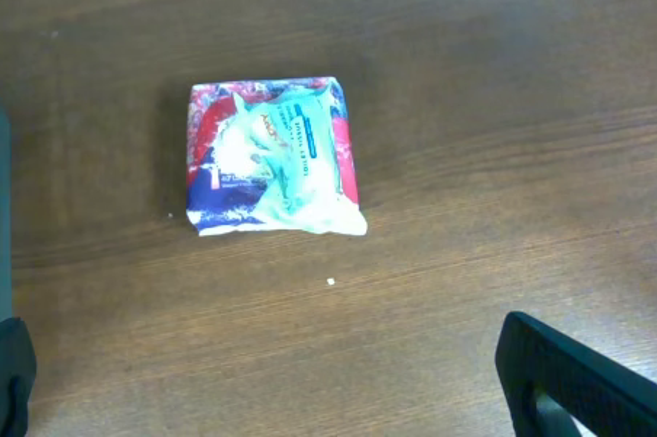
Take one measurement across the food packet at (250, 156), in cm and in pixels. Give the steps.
Real size ≈ 13.0 cm
Opposite edges: (188, 156), (351, 156)
Size in the image = 351 - 188 = 163 px
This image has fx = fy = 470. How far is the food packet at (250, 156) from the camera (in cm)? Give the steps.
Depth = focal length · real size / size in the image = 470 · 13.0 / 163 = 37.5 cm
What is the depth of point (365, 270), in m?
0.394
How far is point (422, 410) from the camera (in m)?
0.357
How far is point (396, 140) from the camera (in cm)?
43.1
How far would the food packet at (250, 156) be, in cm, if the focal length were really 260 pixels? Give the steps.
Depth = focal length · real size / size in the image = 260 · 13.0 / 163 = 20.7 cm
